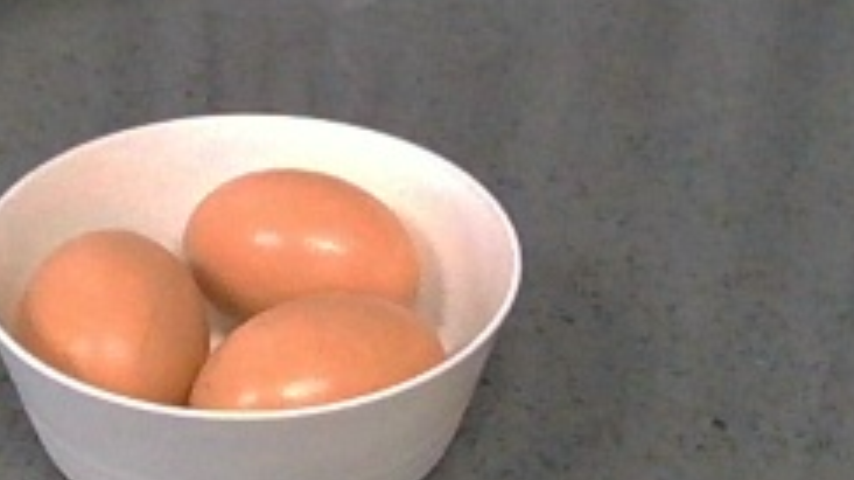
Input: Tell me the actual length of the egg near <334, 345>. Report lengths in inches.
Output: 1.8 inches
